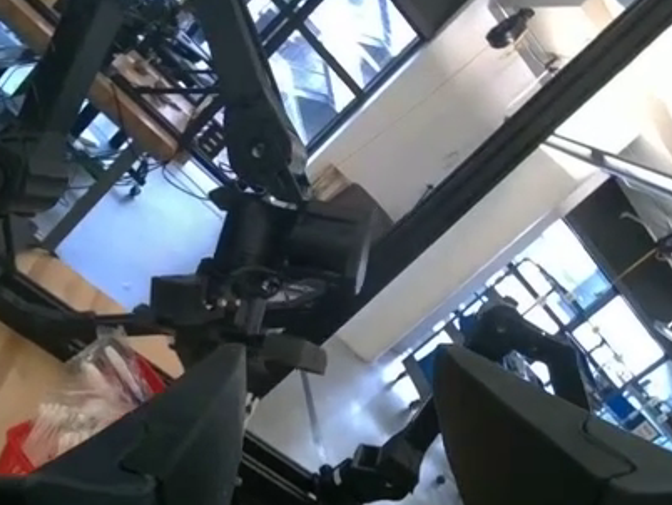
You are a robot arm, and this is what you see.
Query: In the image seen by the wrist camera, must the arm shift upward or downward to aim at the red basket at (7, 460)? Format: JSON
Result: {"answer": "down"}
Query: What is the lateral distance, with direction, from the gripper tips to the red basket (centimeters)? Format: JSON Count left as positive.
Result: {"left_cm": 23.9}
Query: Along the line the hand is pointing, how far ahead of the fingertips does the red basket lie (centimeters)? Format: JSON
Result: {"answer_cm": 24.7}
